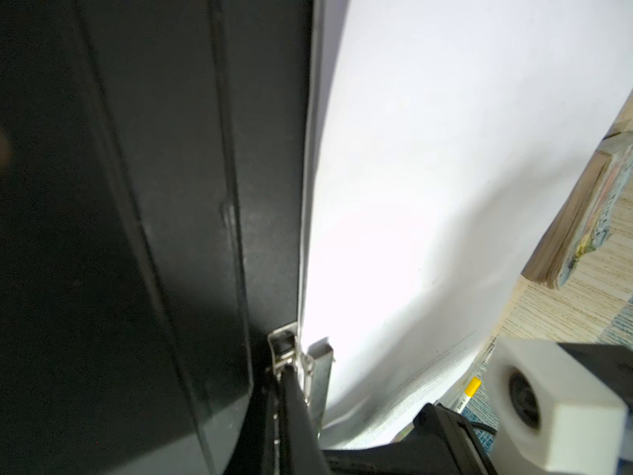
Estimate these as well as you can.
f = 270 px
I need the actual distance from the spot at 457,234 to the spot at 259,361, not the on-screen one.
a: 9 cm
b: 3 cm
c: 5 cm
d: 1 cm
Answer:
a
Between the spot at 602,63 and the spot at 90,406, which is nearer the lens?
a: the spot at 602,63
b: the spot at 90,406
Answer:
b
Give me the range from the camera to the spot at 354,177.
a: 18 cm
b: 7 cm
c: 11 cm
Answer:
b
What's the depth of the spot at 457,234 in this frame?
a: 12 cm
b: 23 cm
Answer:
a
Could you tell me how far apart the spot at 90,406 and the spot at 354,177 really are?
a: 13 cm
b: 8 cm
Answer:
b
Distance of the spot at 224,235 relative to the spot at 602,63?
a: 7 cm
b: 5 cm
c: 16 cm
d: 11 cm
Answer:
c
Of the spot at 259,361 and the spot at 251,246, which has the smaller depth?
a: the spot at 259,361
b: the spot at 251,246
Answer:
b
